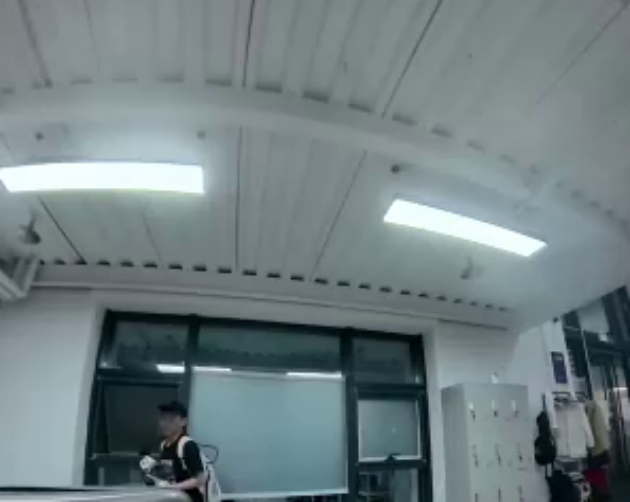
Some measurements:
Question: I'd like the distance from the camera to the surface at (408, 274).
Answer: 121.5 inches

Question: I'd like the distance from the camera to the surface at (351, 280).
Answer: 127.1 inches

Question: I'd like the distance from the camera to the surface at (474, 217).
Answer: 72.4 inches

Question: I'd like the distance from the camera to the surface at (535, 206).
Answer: 85.3 inches

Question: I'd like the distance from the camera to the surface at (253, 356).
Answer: 123.9 inches

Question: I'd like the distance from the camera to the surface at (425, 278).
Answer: 123.6 inches

